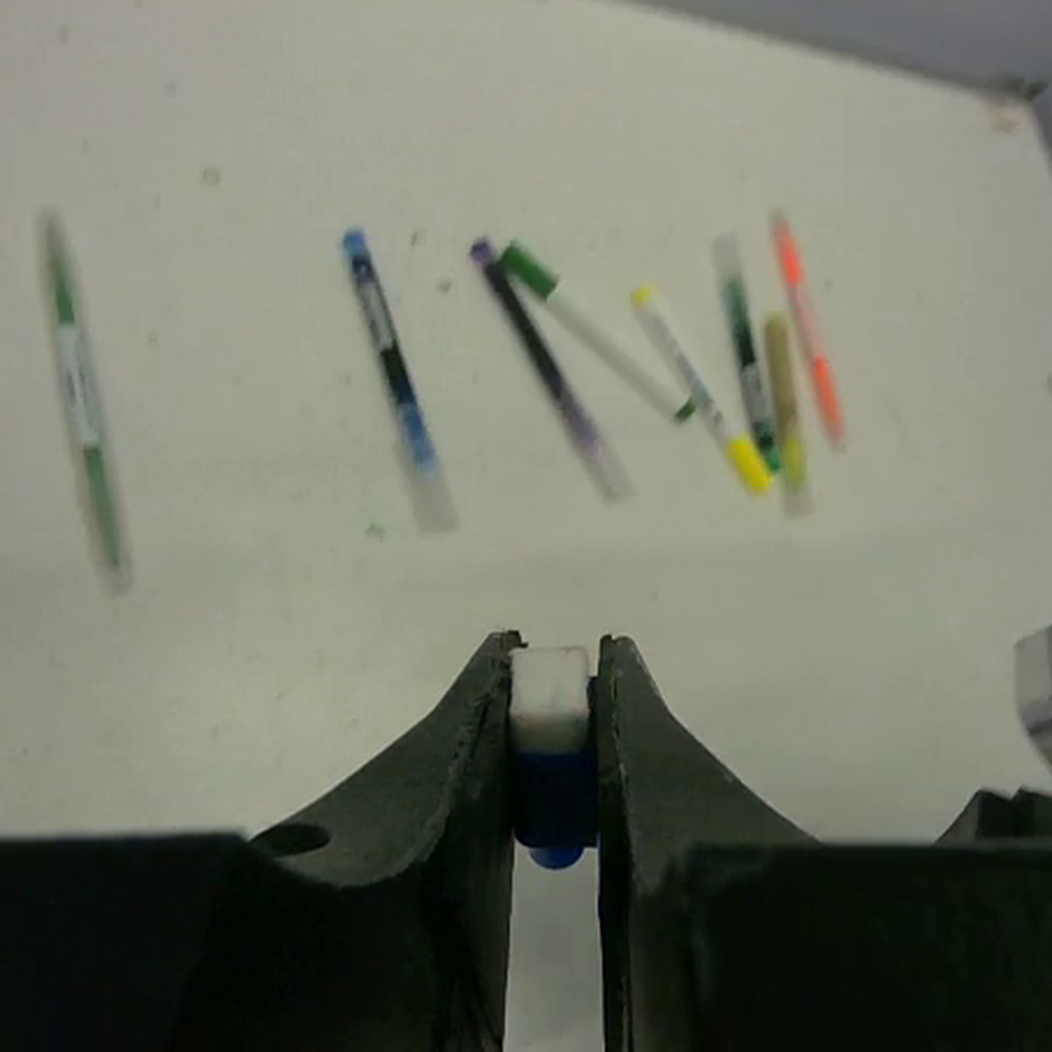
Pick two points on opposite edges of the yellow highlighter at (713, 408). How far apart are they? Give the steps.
Physical size ≈ 12.2 cm
Opposite edges: (637, 290), (766, 488)
Size in pixels = √((766 - 637)² + (488 - 290)²) = 236 px
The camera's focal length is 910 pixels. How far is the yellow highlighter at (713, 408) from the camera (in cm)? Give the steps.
Depth = focal length × physical size / size in pixels = 910 × 12.2 / 236 = 47.0 cm
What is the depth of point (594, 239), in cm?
47.3
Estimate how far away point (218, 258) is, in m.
0.375
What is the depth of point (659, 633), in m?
0.415
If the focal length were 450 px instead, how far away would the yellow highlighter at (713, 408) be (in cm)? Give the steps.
Depth = focal length × physical size / size in pixels = 450 × 12.2 / 236 = 23.3 cm
